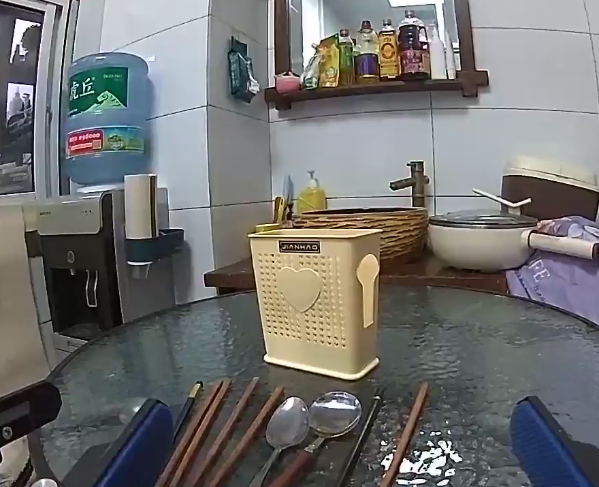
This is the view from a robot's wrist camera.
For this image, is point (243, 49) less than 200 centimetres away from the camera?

yes

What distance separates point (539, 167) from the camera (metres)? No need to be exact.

From where the picture was taken, point (539, 167) is about 1.02 metres away.

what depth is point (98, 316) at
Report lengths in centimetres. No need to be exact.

The camera sees point (98, 316) at a depth of 108 centimetres.

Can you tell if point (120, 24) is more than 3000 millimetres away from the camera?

no

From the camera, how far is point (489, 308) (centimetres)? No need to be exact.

The distance from the camera to point (489, 308) is 65 centimetres.

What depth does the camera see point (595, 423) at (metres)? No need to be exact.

In this image, the depth of point (595, 423) is roughly 0.28 metres.

